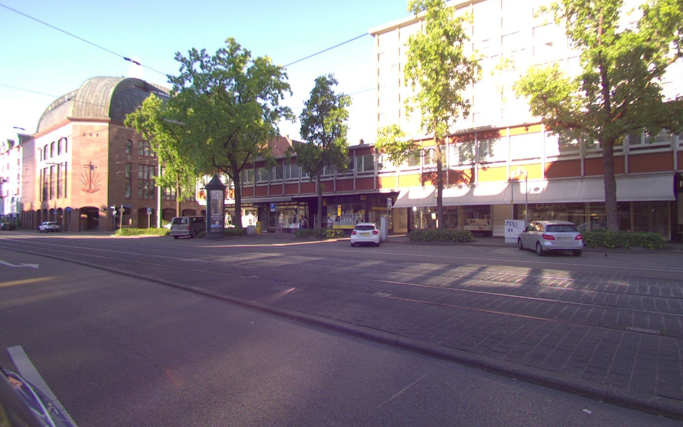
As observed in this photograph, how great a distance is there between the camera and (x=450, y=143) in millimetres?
29650

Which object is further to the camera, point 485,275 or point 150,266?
point 150,266

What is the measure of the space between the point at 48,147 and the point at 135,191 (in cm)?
1805

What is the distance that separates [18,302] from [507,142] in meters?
27.1

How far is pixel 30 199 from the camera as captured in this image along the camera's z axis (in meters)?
76.8

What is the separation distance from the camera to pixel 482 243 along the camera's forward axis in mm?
24180

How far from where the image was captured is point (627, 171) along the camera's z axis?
2257 centimetres

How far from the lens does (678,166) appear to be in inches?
833

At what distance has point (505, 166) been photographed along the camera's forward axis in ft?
88.8

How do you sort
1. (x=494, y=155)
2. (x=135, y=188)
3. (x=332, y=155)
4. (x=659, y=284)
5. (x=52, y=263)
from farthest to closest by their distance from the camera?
(x=135, y=188), (x=332, y=155), (x=494, y=155), (x=52, y=263), (x=659, y=284)

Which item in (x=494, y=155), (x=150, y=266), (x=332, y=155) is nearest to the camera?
(x=150, y=266)

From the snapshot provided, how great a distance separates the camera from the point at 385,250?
843 inches

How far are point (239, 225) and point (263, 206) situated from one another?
249 inches

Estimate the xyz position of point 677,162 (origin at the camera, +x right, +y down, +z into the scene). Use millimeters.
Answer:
(18668, -2776, 21196)

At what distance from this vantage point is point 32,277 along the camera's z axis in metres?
10.2

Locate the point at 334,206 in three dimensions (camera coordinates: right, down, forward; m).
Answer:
(-0.70, -0.72, 40.46)

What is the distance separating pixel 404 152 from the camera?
26385 mm

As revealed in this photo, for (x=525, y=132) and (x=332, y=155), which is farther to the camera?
(x=332, y=155)

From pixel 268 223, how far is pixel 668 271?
124 ft

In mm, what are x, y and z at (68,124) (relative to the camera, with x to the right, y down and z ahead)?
(-40777, -12959, 58565)

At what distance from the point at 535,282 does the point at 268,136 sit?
97.3 feet

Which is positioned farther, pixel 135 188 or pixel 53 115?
pixel 53 115

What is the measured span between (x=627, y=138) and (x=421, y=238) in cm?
1342
